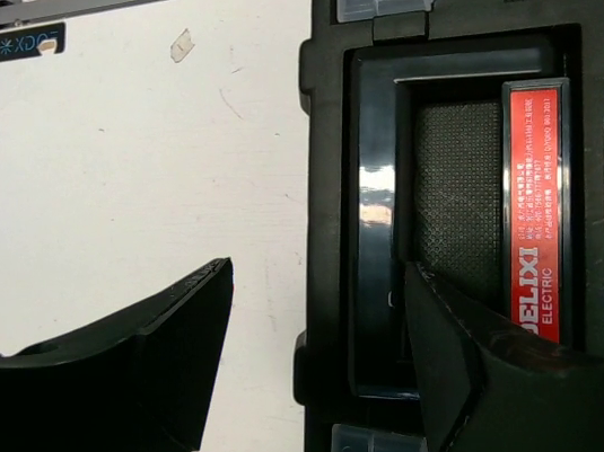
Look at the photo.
Ignoring sideways offset, the handle at 375,216 is ahead of the fingertips along the tool axis by 0.020 metres.
Seen from the wrist camera, the red label at 535,216 is offset from the fingertips by 0.071 metres to the right.
Counting only the direction the gripper points, the red label at 535,216 is ahead of the jaw tips by 0.011 metres.
With respect to the gripper tips, the lateral displacement of the handle at 375,216 is 0.021 metres to the right.
